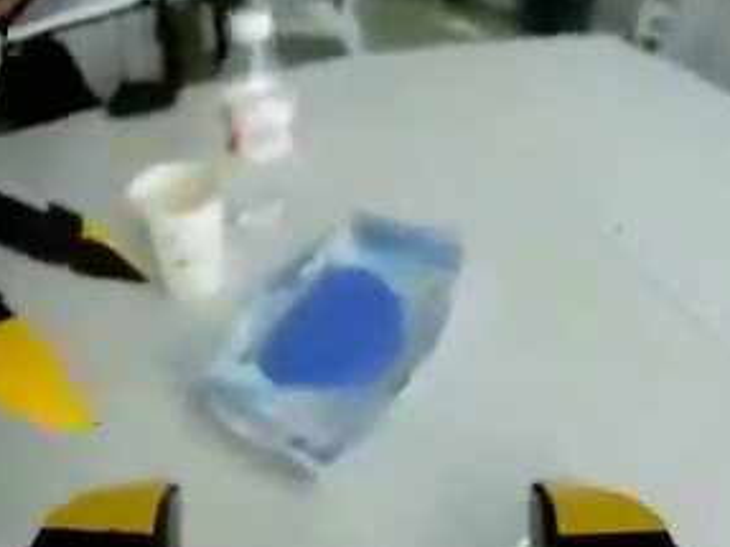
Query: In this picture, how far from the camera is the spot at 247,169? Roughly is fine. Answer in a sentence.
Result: By my estimate, the spot at 247,169 is 0.41 m from the camera.
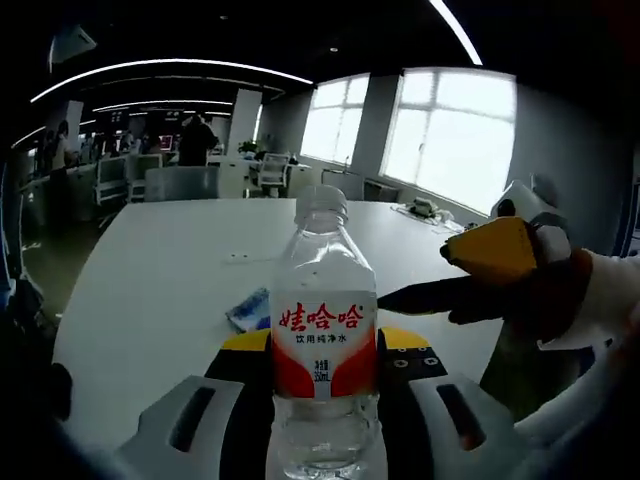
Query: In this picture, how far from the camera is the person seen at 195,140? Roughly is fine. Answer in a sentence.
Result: By my estimate, the person seen at 195,140 is 2.07 m from the camera.
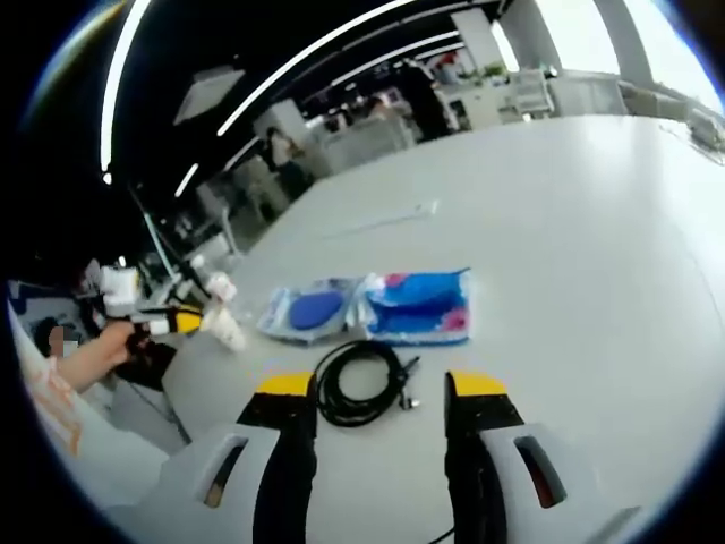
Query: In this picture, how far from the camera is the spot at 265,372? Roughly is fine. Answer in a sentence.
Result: By my estimate, the spot at 265,372 is 0.32 m from the camera.
